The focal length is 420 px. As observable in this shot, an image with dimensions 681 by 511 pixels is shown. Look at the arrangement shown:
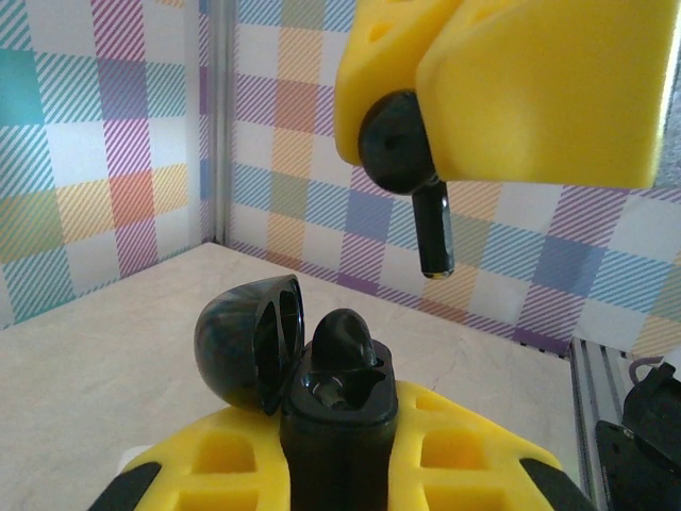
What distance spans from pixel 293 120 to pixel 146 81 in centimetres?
26.1

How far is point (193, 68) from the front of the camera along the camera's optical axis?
0.767 metres

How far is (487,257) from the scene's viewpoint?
72.6 centimetres

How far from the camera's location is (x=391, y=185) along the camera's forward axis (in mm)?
64

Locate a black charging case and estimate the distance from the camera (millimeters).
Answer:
(332, 410), 67 millimeters

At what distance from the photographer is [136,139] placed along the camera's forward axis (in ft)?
2.278

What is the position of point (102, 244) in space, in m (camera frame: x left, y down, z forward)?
(0.382, -0.021, 0.685)

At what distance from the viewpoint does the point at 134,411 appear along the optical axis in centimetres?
45.1

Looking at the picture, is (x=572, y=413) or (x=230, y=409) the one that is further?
(x=572, y=413)

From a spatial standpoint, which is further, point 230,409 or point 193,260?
point 193,260

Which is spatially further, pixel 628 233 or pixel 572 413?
pixel 628 233

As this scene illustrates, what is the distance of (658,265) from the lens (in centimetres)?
62.3

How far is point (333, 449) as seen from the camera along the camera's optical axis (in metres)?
0.064

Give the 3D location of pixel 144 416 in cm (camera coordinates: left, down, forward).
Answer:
(20.5, 17.2, 44.7)

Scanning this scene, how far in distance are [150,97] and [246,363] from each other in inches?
29.65

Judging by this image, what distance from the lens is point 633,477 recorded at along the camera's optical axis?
409 millimetres

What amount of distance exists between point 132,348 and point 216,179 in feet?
1.441

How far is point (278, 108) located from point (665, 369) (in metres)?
0.709
